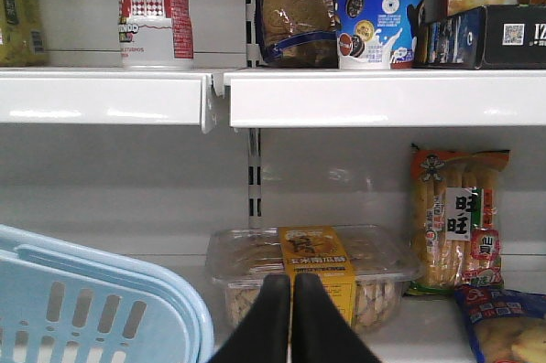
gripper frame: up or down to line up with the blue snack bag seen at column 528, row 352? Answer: down
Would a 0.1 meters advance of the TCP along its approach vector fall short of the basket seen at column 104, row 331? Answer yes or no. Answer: yes
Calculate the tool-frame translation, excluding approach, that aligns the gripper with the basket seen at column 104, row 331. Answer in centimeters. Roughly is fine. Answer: left: 13 centimeters, down: 13 centimeters
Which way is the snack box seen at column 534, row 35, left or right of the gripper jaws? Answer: right
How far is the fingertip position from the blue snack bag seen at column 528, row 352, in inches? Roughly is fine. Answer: ~16 inches
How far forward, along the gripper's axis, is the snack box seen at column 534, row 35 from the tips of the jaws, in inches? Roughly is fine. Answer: ~8 inches
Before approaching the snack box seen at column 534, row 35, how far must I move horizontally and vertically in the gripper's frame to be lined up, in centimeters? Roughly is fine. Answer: right: 15 centimeters, up: 6 centimeters
